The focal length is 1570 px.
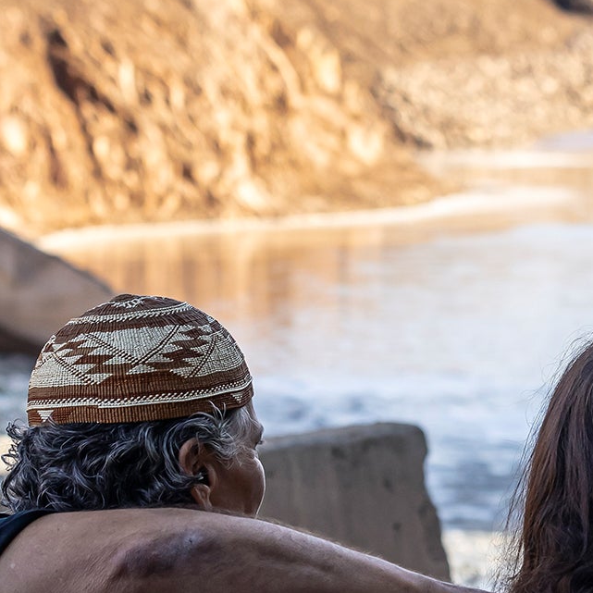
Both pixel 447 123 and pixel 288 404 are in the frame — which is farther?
pixel 447 123

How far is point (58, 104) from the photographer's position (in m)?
21.3

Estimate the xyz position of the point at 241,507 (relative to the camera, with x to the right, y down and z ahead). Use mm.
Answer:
(-67, 258, 1926)

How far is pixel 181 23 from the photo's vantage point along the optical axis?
23716mm

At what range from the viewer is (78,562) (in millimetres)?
1695

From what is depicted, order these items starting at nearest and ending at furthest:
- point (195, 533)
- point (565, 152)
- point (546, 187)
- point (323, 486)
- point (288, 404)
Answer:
1. point (195, 533)
2. point (323, 486)
3. point (288, 404)
4. point (546, 187)
5. point (565, 152)

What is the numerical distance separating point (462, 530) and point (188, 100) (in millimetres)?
15663

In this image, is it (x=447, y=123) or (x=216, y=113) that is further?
(x=447, y=123)

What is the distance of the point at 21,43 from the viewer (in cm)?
2159

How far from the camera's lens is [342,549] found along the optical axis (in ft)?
6.06

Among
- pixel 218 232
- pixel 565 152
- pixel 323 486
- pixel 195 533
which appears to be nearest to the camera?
pixel 195 533

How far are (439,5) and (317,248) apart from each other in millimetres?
21150

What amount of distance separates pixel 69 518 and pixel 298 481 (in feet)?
9.66

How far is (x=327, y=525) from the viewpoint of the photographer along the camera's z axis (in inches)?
185

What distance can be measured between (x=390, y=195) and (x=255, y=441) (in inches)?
832

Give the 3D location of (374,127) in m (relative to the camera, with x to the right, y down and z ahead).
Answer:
(1.23, -2.68, 24.88)

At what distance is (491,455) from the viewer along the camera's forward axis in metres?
8.89

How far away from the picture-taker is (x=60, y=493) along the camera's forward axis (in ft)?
6.04

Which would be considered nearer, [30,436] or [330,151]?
[30,436]

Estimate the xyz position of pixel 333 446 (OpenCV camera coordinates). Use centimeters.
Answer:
(11, 45, 476)

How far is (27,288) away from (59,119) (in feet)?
32.7

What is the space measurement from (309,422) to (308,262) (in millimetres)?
7681

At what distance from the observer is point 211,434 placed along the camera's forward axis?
184 cm
